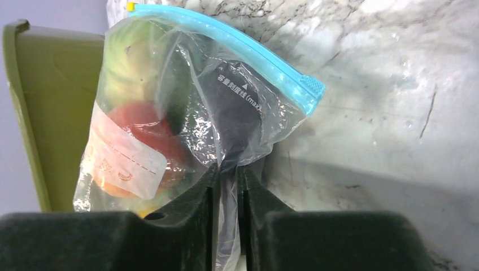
* **the light blue zipper strip side-to-side offset relative to the gripper:** 3.4 cm right
* **forward gap from fingertips along the tool axis to the light blue zipper strip:** 1.2 cm
